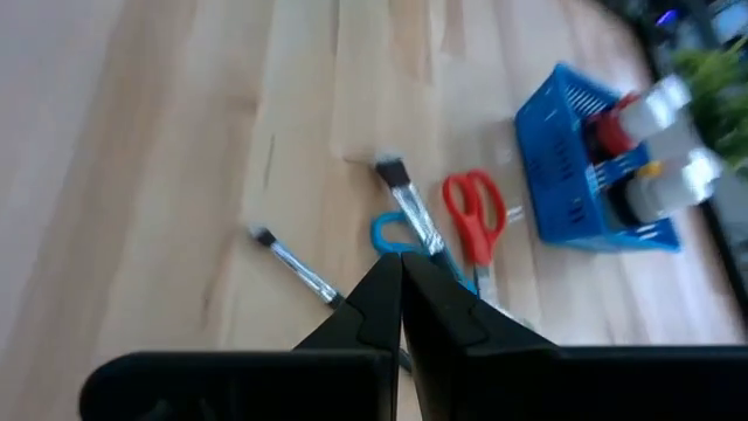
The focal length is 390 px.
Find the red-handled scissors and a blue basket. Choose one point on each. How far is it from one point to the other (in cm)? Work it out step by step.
Red-handled scissors: at (479, 235), depth ~ 26.0 cm
Blue basket: at (567, 180), depth ~ 28.7 cm
Gap in the image plane ~ 8.4 cm
Depth gap = 28.7 - 26.0 = 2.7 cm
Distance = sqrt(gap in the image plane**2 + depth gap**2) = sqrt(8.4**2 + 2.7**2) = 8.8 cm
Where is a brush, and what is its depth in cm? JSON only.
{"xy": [261, 234], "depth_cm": 19.1}
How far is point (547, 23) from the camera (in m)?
0.475
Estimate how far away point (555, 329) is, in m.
0.282
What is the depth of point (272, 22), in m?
0.248
